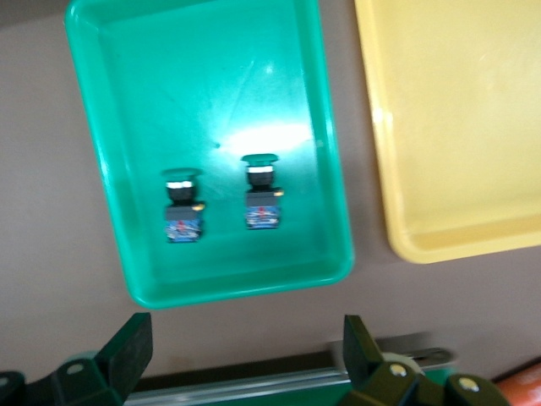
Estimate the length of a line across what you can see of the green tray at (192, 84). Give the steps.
Physical size ≈ 24.9 cm
Opposite edges: (97, 157), (332, 124)
Size in pixels = √((332 - 97)² + (157 - 124)²) = 237 px
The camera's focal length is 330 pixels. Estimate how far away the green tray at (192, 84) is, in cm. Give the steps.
Distance from the camera = focal length × physical size / size in pixels = 330 × 24.9 / 237 = 34.7 cm
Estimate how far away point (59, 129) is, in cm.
36.5
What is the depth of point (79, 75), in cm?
33.3
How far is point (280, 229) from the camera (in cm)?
37.4
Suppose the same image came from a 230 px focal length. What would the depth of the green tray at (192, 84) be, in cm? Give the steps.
Distance from the camera = focal length × physical size / size in pixels = 230 × 24.9 / 237 = 24.2 cm
